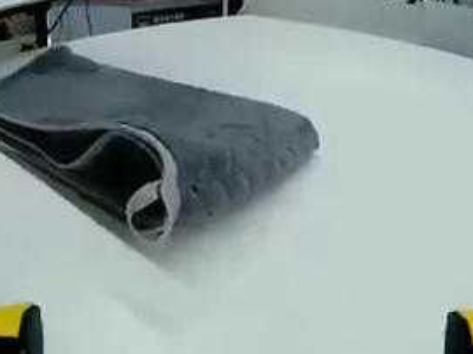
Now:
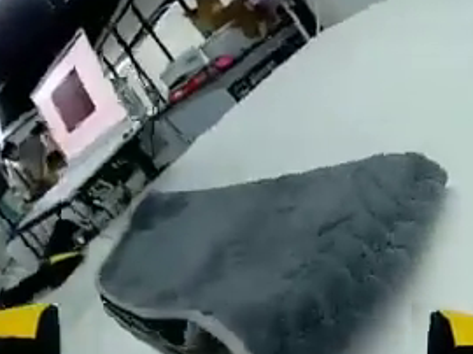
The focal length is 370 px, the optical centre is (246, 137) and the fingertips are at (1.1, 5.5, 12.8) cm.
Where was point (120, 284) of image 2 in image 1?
[4, 103]
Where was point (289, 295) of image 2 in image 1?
[208, 144]
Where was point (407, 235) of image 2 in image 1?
[286, 160]
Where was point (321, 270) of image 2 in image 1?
[231, 143]
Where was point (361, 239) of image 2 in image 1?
[259, 143]
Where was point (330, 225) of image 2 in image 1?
[234, 125]
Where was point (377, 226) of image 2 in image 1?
[271, 142]
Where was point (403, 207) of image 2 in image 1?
[289, 143]
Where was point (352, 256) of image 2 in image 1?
[252, 149]
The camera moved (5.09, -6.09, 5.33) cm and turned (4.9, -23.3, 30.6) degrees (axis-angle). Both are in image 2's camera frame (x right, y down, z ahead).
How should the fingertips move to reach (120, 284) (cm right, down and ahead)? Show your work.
In image 1: (4, 103)
Lens distortion: too large to triangulate
Depth by eye ≈ 33.6 cm
Right of the camera ≈ -12.7 cm
Down from the camera ≈ 14.8 cm
Offset = (right, down, depth) − fingertips = (-12.7, 14.8, 33.6) − (1.1, 5.5, 12.8) = (-13.8, 9.3, 20.8) cm
Between the fingers? no
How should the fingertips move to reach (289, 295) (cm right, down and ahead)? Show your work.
In image 1: (208, 144)
Lens distortion: too large to triangulate
Depth by eye ≈ 15.7 cm
Right of the camera ≈ 2.0 cm
Down from the camera ≈ 7.2 cm
Offset = (right, down, depth) − fingertips = (2.0, 7.2, 15.7) − (1.1, 5.5, 12.8) = (0.9, 1.7, 2.9) cm
Between the fingers? no
